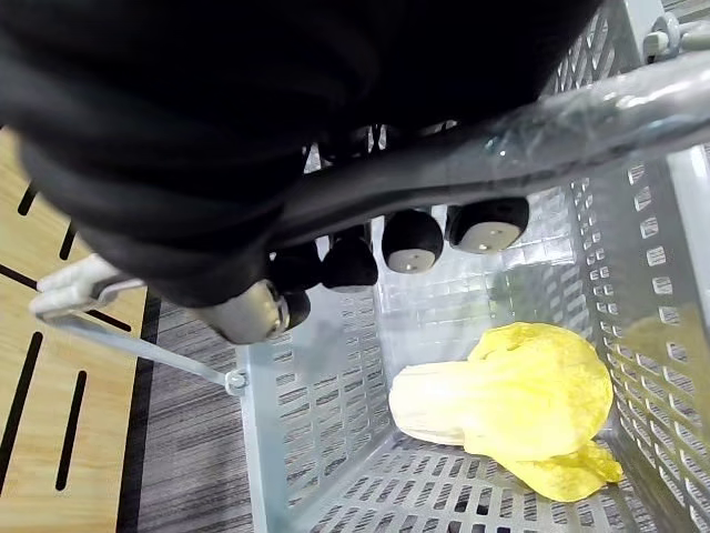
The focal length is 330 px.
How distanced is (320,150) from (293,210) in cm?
2.3

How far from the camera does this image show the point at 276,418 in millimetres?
224

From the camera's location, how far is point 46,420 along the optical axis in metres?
0.65

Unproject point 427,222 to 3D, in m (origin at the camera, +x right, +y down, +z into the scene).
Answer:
(0.024, -0.017, 0.101)

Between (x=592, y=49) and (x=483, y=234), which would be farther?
(x=592, y=49)

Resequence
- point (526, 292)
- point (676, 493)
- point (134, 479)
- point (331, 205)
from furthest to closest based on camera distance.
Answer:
point (134, 479)
point (526, 292)
point (676, 493)
point (331, 205)

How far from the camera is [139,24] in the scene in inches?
1.37

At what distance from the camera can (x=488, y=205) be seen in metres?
0.08

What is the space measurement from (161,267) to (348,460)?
277 millimetres

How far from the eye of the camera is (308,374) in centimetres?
25.8

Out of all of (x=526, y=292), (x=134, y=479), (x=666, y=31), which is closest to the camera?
(x=666, y=31)

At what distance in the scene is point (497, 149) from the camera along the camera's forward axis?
63mm

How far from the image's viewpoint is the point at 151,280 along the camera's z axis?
0.07 metres

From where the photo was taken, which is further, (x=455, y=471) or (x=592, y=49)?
(x=455, y=471)

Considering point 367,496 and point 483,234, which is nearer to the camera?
point 483,234

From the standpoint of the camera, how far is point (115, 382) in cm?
78.8

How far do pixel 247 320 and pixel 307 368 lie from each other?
17.8cm

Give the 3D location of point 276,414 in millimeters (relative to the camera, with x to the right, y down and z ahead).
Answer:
(-46, 91, 225)

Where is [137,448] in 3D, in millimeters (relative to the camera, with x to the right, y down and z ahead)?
(-492, 396, 786)

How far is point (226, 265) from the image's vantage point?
0.07 metres

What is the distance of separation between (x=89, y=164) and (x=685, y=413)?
0.21 metres

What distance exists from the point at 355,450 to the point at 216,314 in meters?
0.26

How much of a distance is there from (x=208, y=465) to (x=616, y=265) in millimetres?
830
